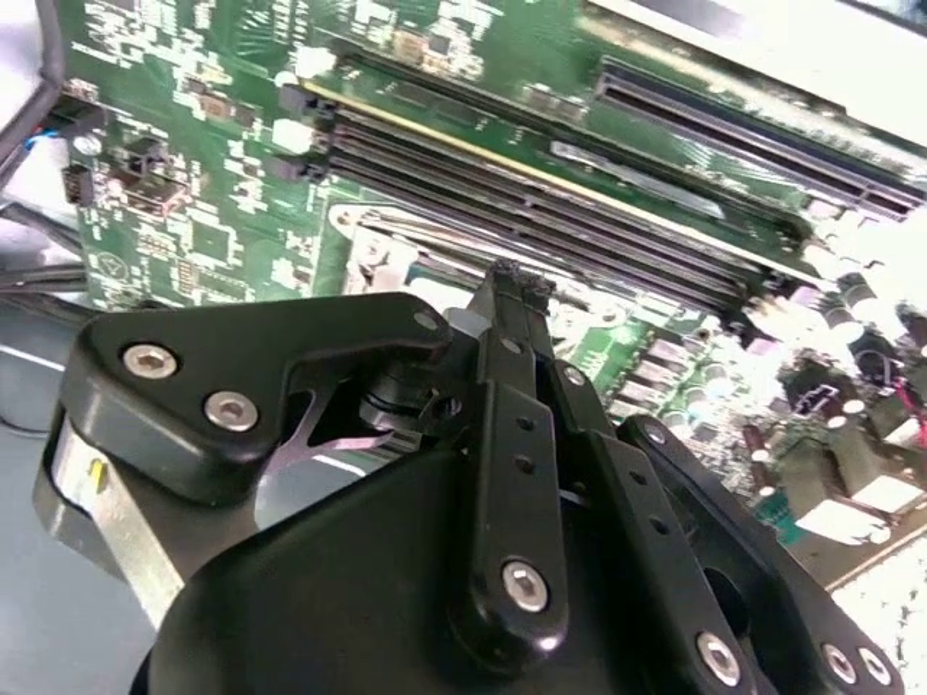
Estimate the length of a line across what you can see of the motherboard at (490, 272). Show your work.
True size ≈ 28.5 cm
Edge pixels: (90, 272), (916, 272)
Apparent size = 916 - 90 = 826 px
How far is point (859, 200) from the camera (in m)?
0.15
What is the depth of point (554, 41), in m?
0.15
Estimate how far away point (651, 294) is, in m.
0.19
